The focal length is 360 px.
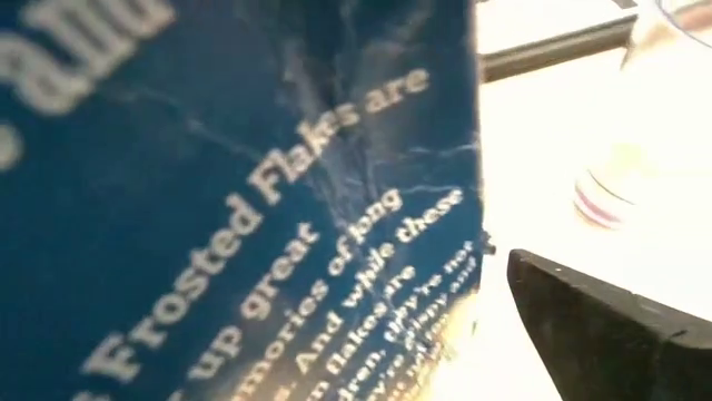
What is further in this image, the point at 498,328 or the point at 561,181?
the point at 561,181

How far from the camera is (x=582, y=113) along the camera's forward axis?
312 millimetres

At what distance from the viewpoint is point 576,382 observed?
0.259 feet

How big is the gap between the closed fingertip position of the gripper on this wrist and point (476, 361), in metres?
0.155

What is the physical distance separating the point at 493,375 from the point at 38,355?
23.6 centimetres

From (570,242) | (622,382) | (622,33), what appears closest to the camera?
(622,382)

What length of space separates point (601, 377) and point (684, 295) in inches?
8.85

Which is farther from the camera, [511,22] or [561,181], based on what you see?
[511,22]

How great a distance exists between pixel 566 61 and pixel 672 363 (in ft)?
1.190

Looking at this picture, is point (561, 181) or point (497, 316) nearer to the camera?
point (497, 316)

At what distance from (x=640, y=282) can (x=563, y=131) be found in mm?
133

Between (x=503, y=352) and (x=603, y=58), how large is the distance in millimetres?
293

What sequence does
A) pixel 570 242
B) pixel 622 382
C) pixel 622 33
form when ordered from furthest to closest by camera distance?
1. pixel 622 33
2. pixel 570 242
3. pixel 622 382

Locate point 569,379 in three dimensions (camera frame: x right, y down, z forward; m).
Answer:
(0.048, 0.040, 0.081)

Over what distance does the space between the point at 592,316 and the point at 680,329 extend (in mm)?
15

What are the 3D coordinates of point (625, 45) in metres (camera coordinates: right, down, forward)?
(0.255, -0.152, 0.342)

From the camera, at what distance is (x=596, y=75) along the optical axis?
330 mm

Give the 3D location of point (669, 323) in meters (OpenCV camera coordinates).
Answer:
(0.054, 0.021, 0.062)

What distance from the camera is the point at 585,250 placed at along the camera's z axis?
9.90 inches

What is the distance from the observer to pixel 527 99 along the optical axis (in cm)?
32.8

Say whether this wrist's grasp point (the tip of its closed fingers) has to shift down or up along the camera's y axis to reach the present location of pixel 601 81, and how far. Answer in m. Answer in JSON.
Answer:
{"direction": "up", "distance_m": 0.131}

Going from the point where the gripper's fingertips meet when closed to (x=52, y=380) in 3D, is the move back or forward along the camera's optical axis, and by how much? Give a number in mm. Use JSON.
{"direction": "back", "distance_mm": 71}

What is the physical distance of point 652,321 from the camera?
63mm

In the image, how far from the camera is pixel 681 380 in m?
0.056

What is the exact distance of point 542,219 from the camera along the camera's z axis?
0.267m

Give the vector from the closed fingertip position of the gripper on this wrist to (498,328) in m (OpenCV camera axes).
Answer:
(0.081, 0.062, 0.126)

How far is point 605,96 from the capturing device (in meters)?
0.318
